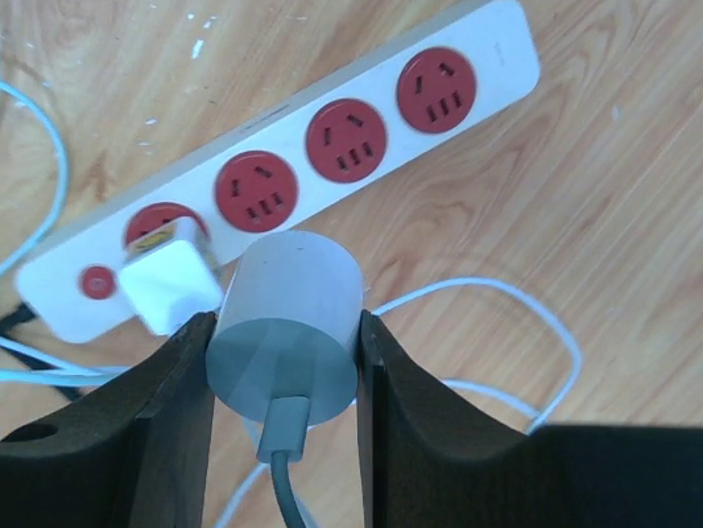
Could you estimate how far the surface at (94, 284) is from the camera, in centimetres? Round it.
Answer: 24 centimetres
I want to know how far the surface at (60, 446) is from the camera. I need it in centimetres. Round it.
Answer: 6 centimetres
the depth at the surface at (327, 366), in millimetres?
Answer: 121 millimetres
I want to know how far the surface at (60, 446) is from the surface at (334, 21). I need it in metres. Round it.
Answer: 0.23 metres
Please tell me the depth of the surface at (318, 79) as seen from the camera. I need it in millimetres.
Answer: 258 millimetres
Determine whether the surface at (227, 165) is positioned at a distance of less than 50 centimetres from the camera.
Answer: yes
